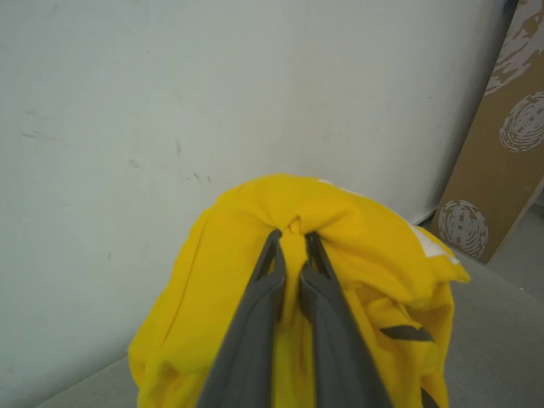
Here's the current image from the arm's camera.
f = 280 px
Operator: In terms of distance to the camera, which is greater: the point at (190, 109) or the point at (520, 154)?
1: the point at (190, 109)
2: the point at (520, 154)
Robot: 2
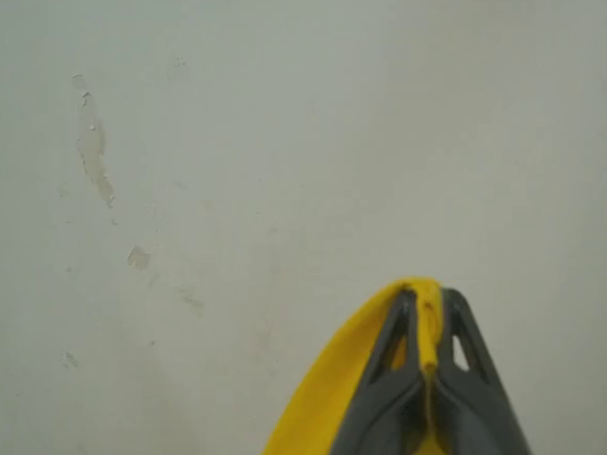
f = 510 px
Operator: In terms of distance to the camera, which is greater: the point at (105, 162) or the point at (325, 233)?
1: the point at (325, 233)
2: the point at (105, 162)
Robot: 2
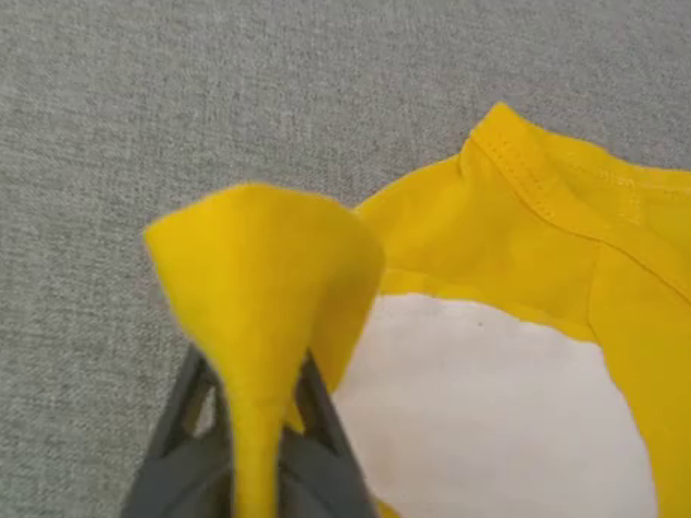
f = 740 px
Operator: In terms of distance to the camera, which is greater: the point at (128, 95) or the point at (124, 446)?
1: the point at (128, 95)
2: the point at (124, 446)
Robot: 1
